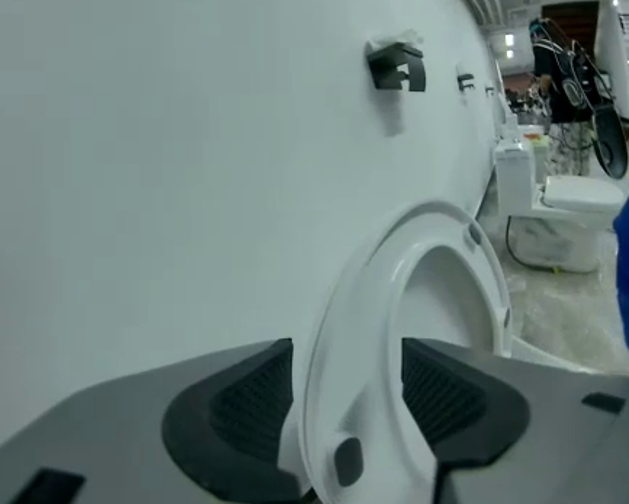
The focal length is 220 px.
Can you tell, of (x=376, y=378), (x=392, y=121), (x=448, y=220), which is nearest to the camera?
(x=376, y=378)

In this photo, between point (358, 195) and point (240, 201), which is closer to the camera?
point (240, 201)

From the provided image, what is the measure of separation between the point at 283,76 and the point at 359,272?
40.7 cm

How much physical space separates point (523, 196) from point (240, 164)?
1.12 m

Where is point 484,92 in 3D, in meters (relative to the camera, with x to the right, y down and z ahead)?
(1.738, -1.682, 1.525)

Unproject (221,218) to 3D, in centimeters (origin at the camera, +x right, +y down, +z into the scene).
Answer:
(-14.1, -4.9, 32.3)

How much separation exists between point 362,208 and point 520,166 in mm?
806

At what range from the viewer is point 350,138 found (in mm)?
456

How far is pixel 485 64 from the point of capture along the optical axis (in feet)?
5.44

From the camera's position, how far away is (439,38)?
77.1 cm

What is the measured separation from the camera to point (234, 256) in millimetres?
343

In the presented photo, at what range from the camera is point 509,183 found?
72.2 centimetres

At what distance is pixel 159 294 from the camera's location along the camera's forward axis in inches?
11.03

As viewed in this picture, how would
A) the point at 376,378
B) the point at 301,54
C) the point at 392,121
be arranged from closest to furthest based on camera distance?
the point at 376,378, the point at 301,54, the point at 392,121

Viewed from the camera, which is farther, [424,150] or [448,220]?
[424,150]

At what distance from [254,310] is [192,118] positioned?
0.31m

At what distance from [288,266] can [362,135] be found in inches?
13.98

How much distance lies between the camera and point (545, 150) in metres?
0.84

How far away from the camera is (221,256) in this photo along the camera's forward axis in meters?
0.33

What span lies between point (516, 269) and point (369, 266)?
1312 millimetres

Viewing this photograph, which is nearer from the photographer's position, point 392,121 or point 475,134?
point 392,121

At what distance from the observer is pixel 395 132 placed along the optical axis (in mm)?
567

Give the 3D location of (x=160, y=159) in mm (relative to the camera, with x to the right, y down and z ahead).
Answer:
(-212, -120, 257)
